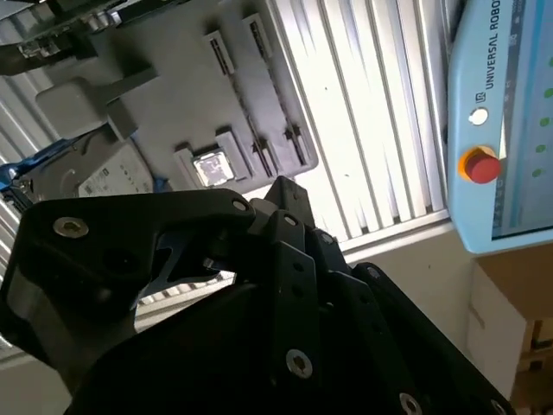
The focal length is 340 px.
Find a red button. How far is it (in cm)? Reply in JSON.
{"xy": [482, 168], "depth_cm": 32.4}
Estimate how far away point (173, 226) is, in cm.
8.9
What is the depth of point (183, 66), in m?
0.313
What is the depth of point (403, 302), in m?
0.103
